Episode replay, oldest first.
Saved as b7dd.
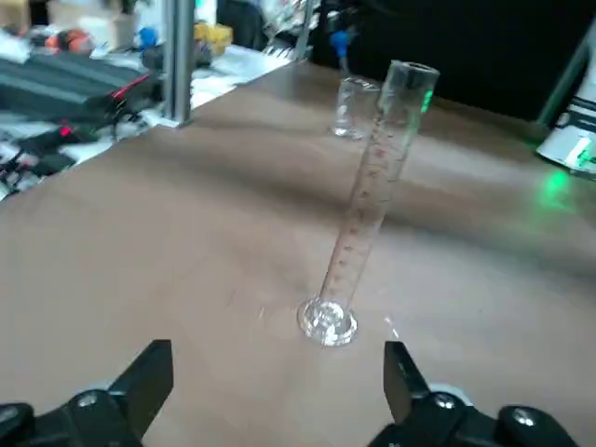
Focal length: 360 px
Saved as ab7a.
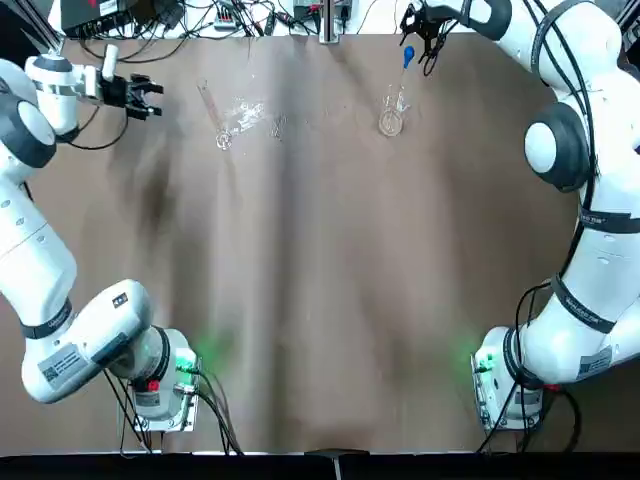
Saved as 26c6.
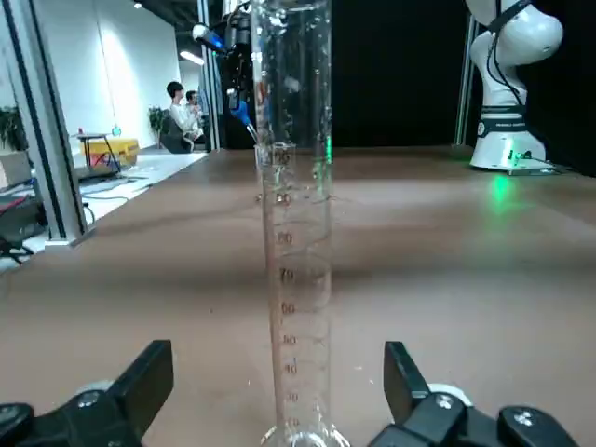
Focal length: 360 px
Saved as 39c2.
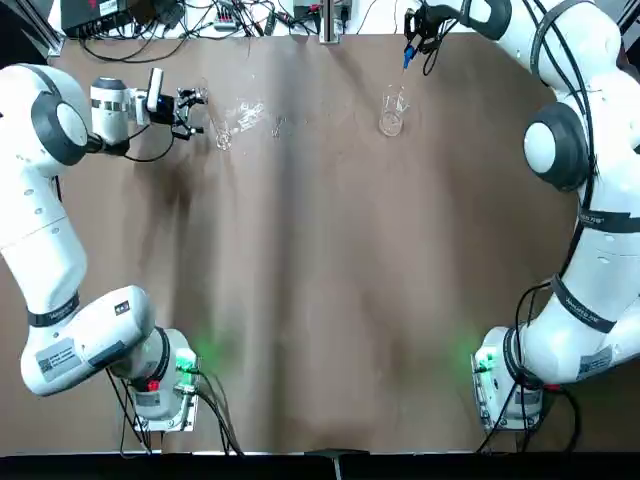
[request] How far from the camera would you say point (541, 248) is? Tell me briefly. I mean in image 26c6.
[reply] Looks like 507 millimeters.
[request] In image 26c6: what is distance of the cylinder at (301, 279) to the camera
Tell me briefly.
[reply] Roughly 154 millimeters from the viewpoint.
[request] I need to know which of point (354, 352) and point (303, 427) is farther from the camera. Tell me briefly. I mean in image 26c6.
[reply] Point (354, 352) is deeper.
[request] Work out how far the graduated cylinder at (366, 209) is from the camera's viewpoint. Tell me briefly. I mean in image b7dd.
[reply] 276 millimeters or so.
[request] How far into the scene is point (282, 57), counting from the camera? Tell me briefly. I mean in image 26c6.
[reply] Around 122 millimeters.
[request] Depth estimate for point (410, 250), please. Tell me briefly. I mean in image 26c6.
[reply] Depth: 516 millimeters.
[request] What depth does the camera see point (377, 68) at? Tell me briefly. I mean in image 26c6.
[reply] I'd estimate 1624 millimeters.
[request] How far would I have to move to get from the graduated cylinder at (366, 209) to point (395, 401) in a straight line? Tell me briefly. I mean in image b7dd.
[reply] I'd say 173 millimeters.
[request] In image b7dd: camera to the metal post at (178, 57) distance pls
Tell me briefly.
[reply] Somewhere near 641 millimeters.
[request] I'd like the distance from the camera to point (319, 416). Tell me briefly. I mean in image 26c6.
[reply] Around 185 millimeters.
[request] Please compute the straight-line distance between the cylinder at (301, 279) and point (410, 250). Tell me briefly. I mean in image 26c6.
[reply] Roughly 394 millimeters.
